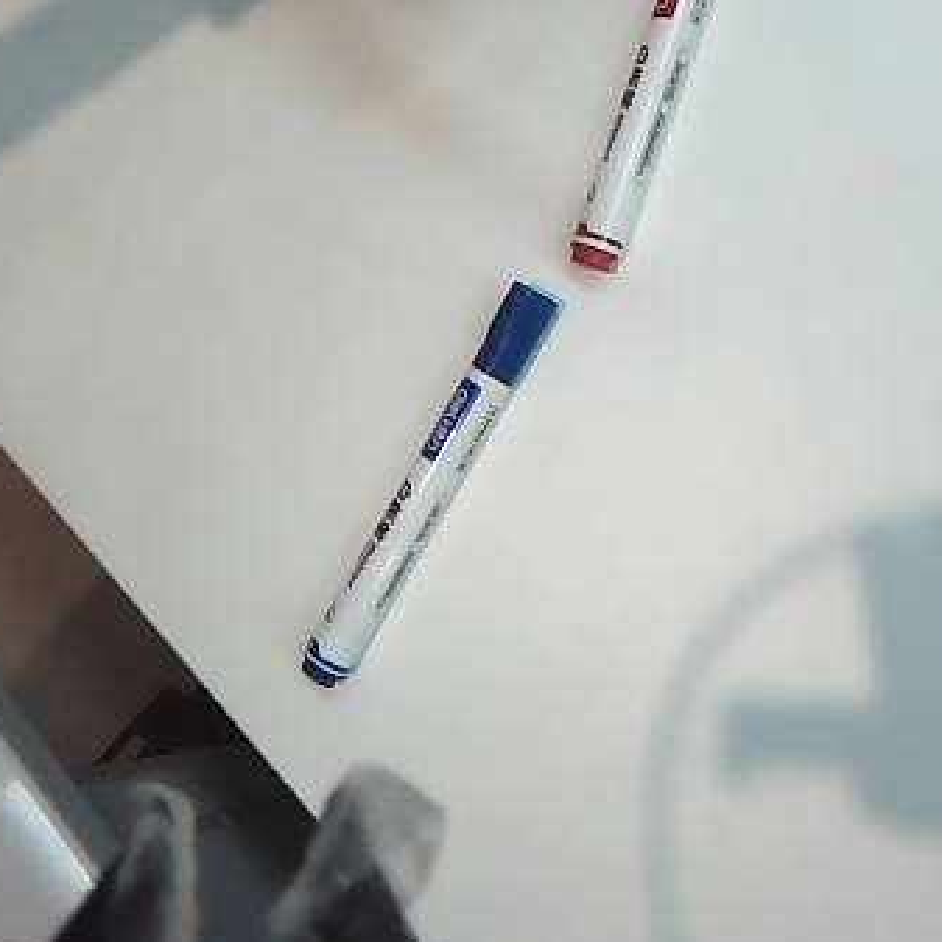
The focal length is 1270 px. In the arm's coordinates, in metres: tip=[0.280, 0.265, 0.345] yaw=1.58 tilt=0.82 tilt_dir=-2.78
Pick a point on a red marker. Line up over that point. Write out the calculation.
Red marker: at (666, 57)
Spot straight below the gripper: (714, 635)
Gap right in the image ≈ -0.007 m
Gap up in the image ≈ 0.175 m
Image right, in the arm's axes = (cos(yaw), sin(yaw)) = (cos(1.58), sin(1.58)) = (-0.009, 1.000)
Image up, in the arm's axes = (-sin(yaw), cos(yaw)) = (-1.000, -0.009)
Move = gap right × image right + gap up × image up = -0.007 × (-0.009, 1.000) + 0.175 × (-1.000, -0.009) = (-0.175, -0.009) m
Goal = tip + move = (0.280, 0.265) + (-0.175, -0.009) = (0.105, 0.256) m
Length of the move = √((-0.175)² + (-0.009)²) = 0.175 m
Lined up before moving (within 0.02 m)? 0.175 ≥ 0.02, so no
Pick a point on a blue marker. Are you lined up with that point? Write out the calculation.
Blue marker: at (431, 484)
Spot straight below the gripper: (714, 635)
Gap right in the image ≈ -0.085 m
Gap up in the image ≈ 0.043 m
Image right, in the arm's axes = (cos(yaw), sin(yaw)) = (cos(1.58), sin(1.58)) = (-0.009, 1.000)
Image up, in the arm's axes = (-sin(yaw), cos(yaw)) = (-1.000, -0.009)
Move = gap right × image right + gap up × image up = -0.085 × (-0.009, 1.000) + 0.043 × (-1.000, -0.009) = (-0.042, -0.085) m
Goal = tip + move = (0.280, 0.265) + (-0.042, -0.085) = (0.238, 0.180) m
Length of the move = √((-0.042)² + (-0.085)²) = 0.095 m
Lined up (within 0.02 m)? 0.095 ≥ 0.02, so no
